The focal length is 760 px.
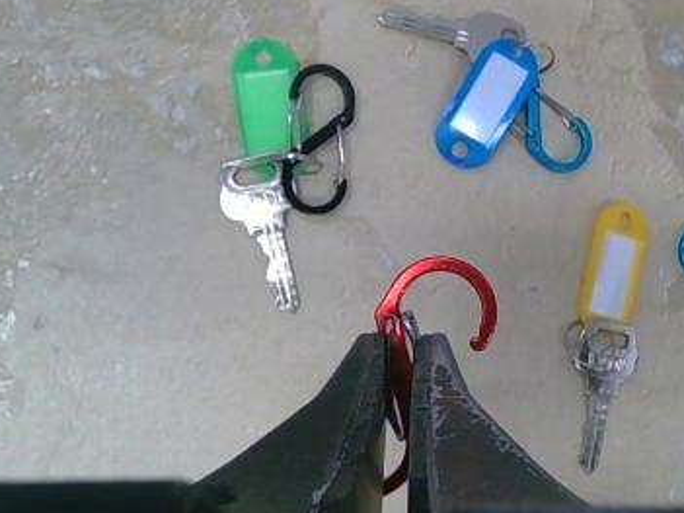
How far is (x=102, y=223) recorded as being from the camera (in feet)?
0.835

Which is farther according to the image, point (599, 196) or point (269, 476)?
point (599, 196)

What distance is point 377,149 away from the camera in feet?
0.865

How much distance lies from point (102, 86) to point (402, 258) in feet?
0.373

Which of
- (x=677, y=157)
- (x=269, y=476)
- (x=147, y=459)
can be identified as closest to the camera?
(x=269, y=476)

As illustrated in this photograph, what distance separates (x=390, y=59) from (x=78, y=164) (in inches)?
4.30

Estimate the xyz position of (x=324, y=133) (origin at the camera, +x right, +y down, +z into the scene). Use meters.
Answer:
(-0.005, -0.041, 0.255)

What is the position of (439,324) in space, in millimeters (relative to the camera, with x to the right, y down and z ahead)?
(34, 23, 261)

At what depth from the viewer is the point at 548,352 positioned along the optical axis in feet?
0.865

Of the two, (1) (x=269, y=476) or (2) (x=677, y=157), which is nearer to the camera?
(1) (x=269, y=476)

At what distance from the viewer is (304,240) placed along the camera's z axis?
0.260 metres

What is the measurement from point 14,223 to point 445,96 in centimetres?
14.7

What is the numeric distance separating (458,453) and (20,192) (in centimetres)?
20.7

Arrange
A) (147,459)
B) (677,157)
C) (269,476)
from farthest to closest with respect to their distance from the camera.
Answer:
(677,157) → (147,459) → (269,476)

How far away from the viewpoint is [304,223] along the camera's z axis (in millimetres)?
260

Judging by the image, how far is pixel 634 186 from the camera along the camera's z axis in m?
0.271

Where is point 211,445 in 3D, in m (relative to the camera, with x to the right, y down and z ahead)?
(-0.041, 0.060, 0.253)

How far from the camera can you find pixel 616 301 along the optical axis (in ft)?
0.868

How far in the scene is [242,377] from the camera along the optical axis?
10.04 inches

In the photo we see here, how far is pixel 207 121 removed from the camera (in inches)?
10.22

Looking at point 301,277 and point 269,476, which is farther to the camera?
point 301,277

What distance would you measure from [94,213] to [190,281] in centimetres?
3.7

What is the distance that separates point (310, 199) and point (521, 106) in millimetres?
80
